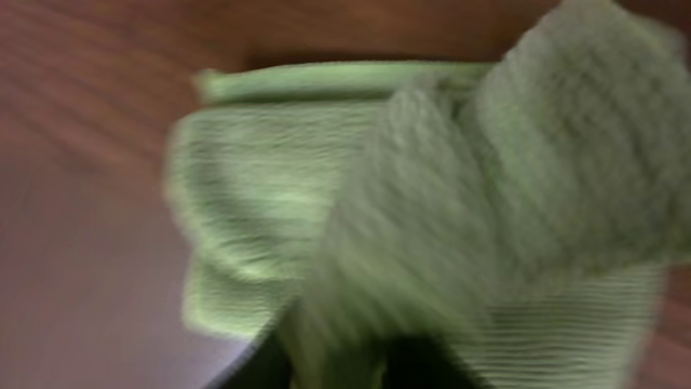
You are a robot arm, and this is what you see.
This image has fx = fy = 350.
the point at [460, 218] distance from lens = 4 inches.
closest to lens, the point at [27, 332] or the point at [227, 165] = The point at [227, 165].
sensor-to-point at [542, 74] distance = 4 inches.
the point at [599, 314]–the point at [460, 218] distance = 3 inches.
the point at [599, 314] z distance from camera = 5 inches.
